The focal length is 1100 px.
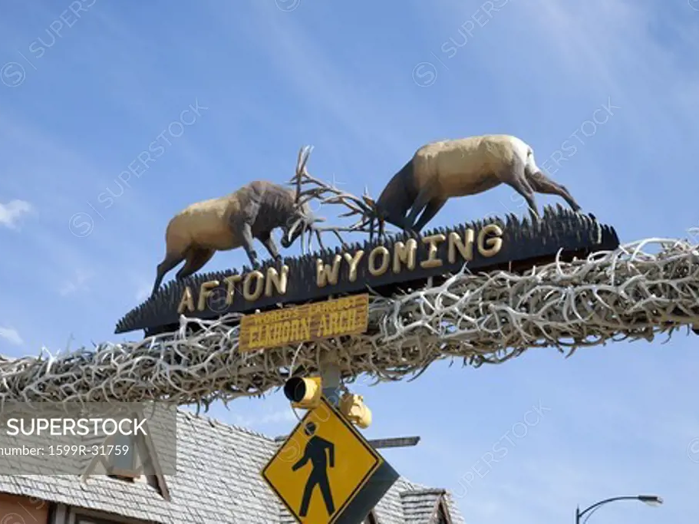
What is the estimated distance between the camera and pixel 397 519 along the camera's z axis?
24.3 metres

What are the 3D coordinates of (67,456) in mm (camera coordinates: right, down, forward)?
(-4334, 2991, 16855)

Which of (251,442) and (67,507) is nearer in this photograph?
(67,507)

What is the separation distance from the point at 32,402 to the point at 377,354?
12.1ft

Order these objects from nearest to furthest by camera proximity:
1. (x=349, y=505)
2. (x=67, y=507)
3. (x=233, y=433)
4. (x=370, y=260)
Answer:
(x=349, y=505) < (x=370, y=260) < (x=67, y=507) < (x=233, y=433)

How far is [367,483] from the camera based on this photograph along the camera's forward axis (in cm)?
729

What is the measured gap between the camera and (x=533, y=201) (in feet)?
28.1

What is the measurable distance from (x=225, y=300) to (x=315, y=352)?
1.27 m

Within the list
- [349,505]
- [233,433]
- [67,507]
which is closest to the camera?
[349,505]

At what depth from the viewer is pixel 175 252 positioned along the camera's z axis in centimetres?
1074

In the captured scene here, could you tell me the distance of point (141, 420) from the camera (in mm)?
10764

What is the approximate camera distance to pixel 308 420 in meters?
7.79

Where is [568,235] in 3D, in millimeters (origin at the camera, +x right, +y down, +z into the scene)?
(1558, -191, 7839)

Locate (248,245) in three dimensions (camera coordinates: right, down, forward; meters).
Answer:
(-0.93, -0.16, 10.14)

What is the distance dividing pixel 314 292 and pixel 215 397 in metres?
1.30

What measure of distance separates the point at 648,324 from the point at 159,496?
12465mm

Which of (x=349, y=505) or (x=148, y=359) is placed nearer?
(x=349, y=505)

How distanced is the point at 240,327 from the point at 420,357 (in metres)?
1.56

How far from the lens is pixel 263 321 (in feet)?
28.6

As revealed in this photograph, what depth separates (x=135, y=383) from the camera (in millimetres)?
9375

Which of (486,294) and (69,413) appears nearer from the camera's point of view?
(486,294)

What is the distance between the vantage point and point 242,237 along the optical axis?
1023cm

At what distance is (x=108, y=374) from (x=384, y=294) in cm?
268
